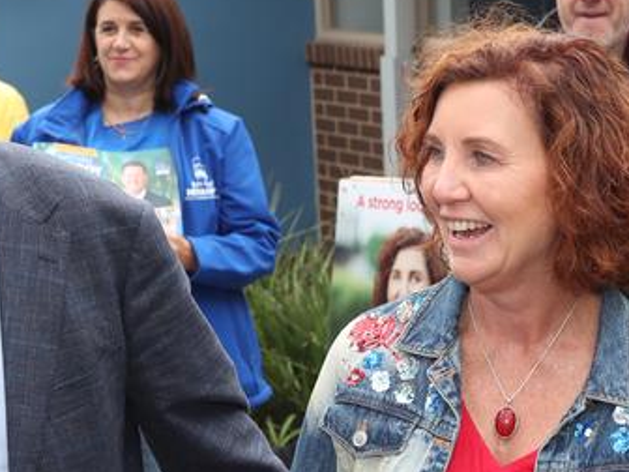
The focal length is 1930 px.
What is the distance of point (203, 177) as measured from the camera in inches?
237

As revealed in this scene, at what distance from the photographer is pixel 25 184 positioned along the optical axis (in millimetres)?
3389

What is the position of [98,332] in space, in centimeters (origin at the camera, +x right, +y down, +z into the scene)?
(-37, 17, 332)

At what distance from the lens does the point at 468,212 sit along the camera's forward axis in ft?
9.38

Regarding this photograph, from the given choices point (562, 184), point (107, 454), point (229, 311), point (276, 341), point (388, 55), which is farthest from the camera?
point (388, 55)

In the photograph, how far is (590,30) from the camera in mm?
5274

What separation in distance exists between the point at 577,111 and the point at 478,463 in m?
0.54

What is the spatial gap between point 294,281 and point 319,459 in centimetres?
648

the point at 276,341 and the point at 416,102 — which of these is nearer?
the point at 416,102

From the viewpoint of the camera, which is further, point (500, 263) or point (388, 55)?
point (388, 55)

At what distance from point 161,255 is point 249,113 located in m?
9.15

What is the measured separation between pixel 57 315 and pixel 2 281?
4.3 inches

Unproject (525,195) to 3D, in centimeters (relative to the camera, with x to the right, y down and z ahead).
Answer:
(31, -6, 285)

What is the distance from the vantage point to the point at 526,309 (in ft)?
9.70

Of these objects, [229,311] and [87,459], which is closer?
[87,459]

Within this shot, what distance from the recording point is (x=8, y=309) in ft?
10.7

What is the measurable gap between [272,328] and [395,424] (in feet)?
20.6

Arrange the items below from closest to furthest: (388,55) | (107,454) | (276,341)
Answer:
(107,454) < (276,341) < (388,55)

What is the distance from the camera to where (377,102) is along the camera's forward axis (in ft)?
39.5

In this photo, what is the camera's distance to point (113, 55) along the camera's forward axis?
6.19m

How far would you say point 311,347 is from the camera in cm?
905

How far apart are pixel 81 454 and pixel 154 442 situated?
29 centimetres

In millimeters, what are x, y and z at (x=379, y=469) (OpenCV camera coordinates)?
(98, 354, 2931)
